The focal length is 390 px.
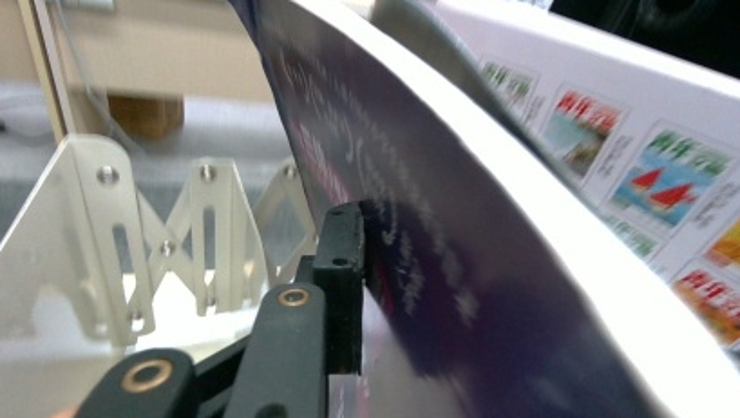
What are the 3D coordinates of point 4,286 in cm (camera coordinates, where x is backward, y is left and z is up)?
(-12.3, 11.7, -2.5)

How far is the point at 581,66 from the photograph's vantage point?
14.2cm

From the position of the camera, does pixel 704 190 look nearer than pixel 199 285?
Yes

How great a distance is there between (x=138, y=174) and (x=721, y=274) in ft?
5.53

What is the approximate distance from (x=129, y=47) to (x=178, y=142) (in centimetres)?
56.3

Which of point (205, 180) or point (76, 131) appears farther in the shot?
point (76, 131)

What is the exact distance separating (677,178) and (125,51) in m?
1.48

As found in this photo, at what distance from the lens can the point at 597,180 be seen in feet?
0.50

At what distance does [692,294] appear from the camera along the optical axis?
13.8 cm

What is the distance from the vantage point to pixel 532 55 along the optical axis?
0.15m

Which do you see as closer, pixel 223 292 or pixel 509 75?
pixel 509 75

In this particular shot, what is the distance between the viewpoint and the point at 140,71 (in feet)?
4.15

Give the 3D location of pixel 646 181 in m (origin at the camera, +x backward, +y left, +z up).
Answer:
(-0.140, -0.099, 0.010)

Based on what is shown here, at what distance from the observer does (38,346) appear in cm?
15.4

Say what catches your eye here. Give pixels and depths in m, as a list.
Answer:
- white book (634, 152): 0.140 m
- pale metal folding stand (163, 252): 0.242 m

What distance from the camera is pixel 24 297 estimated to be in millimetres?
137

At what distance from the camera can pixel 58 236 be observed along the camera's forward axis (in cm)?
16.7
